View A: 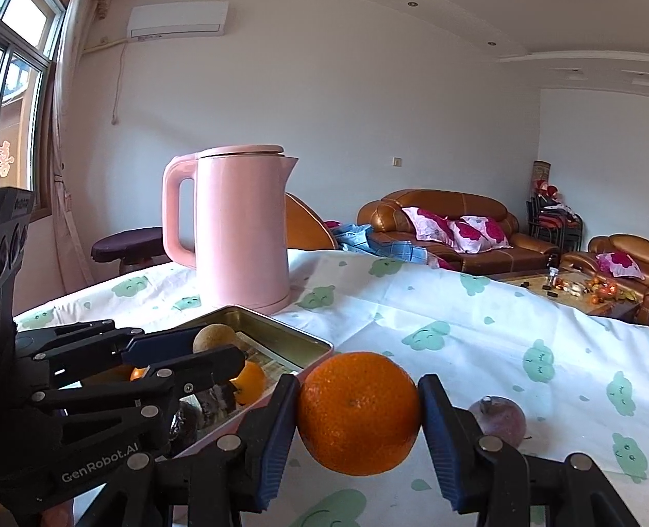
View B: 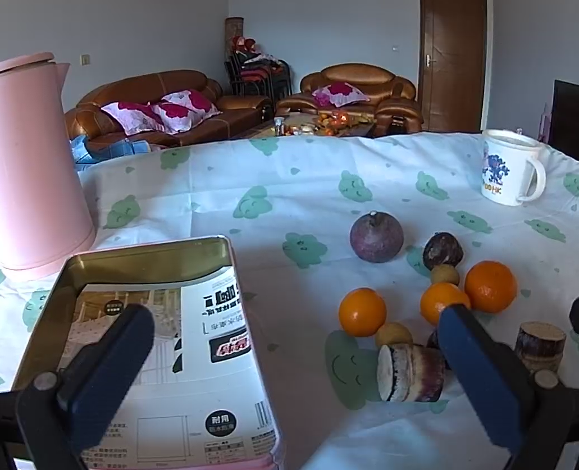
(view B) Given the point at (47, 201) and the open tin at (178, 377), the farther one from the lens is the point at (47, 201).
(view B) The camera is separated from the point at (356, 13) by 3597 mm.
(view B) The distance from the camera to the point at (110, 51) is 2466 mm.
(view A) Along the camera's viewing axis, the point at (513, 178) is 3603 mm out.
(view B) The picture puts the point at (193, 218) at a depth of 418 mm.
